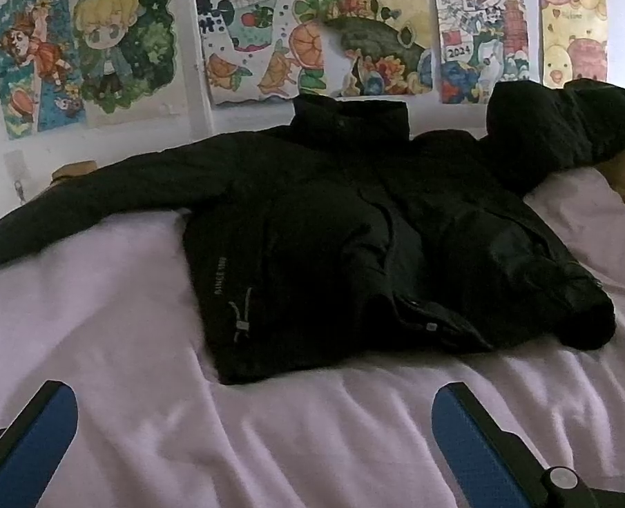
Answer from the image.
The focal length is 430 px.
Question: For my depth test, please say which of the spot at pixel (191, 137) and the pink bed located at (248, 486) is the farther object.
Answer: The spot at pixel (191, 137).

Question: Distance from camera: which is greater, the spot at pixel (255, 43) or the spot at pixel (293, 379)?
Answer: The spot at pixel (255, 43).

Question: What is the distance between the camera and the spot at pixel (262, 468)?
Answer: ~6.4 inches.

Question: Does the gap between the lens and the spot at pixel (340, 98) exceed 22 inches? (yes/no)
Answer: Yes.

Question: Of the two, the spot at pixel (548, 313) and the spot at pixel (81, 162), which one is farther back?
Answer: The spot at pixel (81, 162).

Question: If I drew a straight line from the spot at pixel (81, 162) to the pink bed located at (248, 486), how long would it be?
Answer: ~36.4 inches.

